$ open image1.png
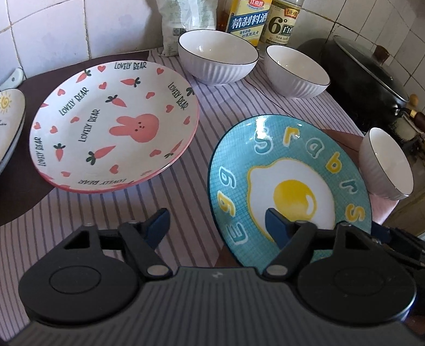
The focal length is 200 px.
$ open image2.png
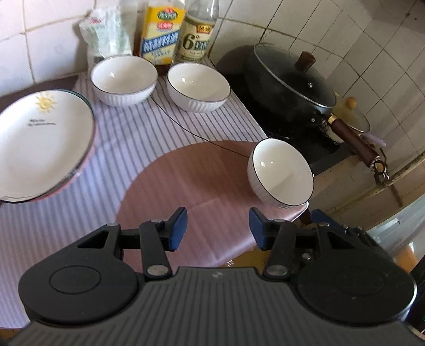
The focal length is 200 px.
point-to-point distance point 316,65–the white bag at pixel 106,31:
845 mm
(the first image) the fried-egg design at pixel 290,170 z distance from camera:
231 mm
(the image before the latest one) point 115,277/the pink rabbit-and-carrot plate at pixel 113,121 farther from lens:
the pink rabbit-and-carrot plate at pixel 113,121
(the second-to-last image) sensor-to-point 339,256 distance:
61 mm
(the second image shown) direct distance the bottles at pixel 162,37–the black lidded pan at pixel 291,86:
273 mm
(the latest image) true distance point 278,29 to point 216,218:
570 mm
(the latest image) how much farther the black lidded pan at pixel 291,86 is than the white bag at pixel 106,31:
90 mm
